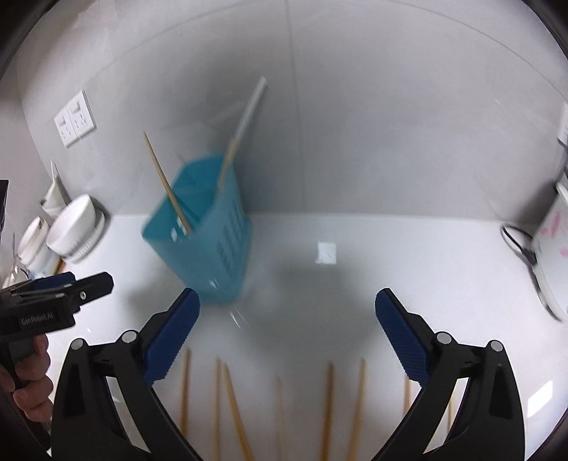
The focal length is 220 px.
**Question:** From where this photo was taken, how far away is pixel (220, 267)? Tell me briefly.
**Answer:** Approximately 9.3 in.

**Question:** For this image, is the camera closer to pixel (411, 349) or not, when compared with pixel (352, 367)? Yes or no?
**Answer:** Yes

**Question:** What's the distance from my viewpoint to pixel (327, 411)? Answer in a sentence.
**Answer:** It's roughly 6.6 in from the lens.

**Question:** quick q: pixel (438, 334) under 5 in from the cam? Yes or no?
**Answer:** Yes

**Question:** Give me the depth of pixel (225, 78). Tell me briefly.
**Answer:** 8.6 in.

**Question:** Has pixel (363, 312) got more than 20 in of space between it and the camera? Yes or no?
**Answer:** No

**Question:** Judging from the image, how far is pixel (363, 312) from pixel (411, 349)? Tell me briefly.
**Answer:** roughly 7.4 in

